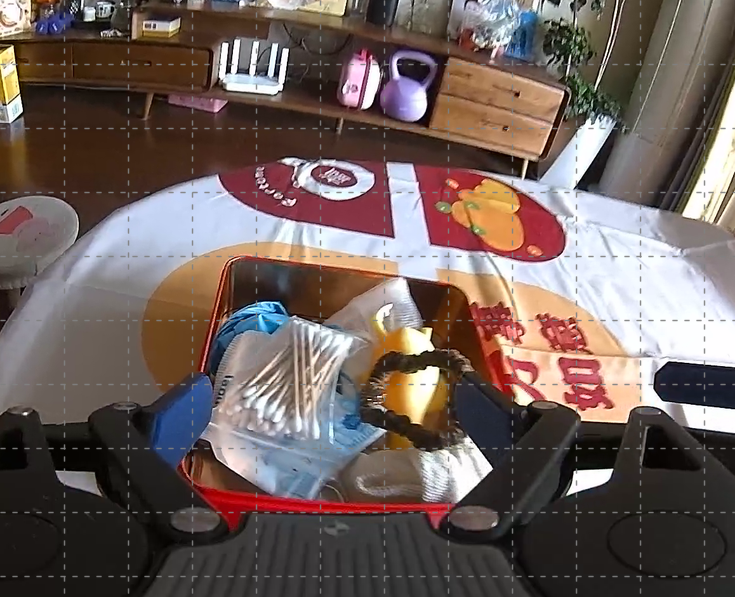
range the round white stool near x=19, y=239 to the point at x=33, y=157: 82.3 centimeters
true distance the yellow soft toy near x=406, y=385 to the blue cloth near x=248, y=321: 11.3 centimeters
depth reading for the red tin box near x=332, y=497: 23.8 centimeters
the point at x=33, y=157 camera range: 134.2 centimeters
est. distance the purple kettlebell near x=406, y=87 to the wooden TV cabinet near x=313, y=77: 45.0 centimeters
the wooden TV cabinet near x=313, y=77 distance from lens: 185.2 centimeters
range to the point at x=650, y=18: 153.9 centimeters
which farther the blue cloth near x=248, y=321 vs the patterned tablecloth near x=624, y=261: The patterned tablecloth
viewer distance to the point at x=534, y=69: 169.7 centimeters
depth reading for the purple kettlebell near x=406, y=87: 165.0 centimeters
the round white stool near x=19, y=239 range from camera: 78.7 centimeters
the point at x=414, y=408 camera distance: 28.8 centimeters
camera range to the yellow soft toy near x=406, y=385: 29.0 centimeters
